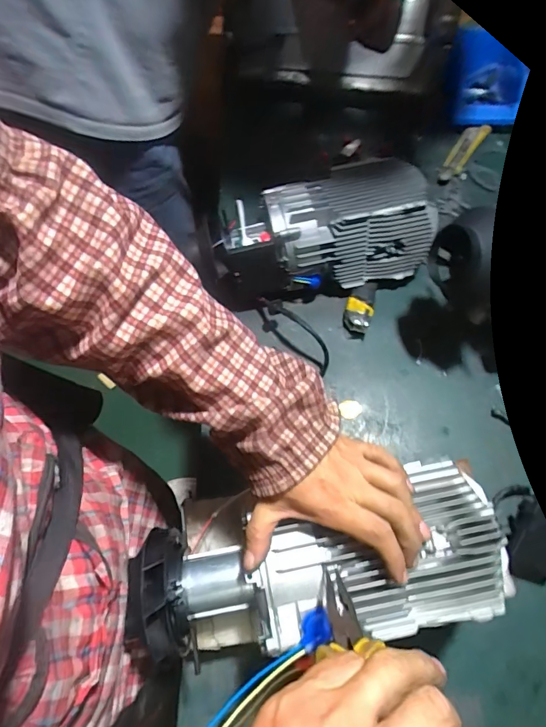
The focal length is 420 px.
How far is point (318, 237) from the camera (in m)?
0.53
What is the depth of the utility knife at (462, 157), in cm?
71.8
